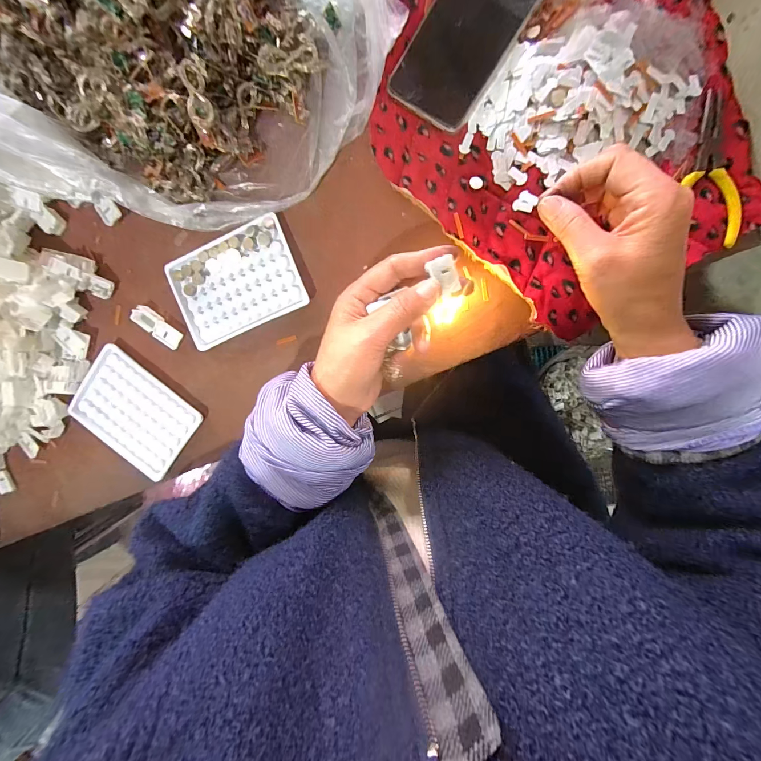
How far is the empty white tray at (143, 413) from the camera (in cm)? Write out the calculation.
Endpoints: (85, 375), (181, 452)
Real span ≈ 13.5 cm
Span in pixels = √((181 - 85)² + (452 - 375)²) = 123 px
Focal length ≈ 320 px
Depth = focal length · real span / span in pixels = 320 · 13.5 / 123 = 35.1 cm
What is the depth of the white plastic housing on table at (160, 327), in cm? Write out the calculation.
Endpoints: (132, 309), (179, 345)
Real span ≈ 6.3 cm
Span in pixels = √((179 - 132)² + (345 - 309)²) = 59 px
Depth = focal length · real span / span in pixels = 320 · 6.3 / 59 = 34.2 cm
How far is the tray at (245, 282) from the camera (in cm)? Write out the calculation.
Endpoints: (179, 308), (293, 256)
Real span ≈ 12.7 cm
Span in pixels = √((293 - 179)² + (308 - 256)²) = 125 px
Depth = focal length · real span / span in pixels = 320 · 12.7 / 125 = 32.5 cm
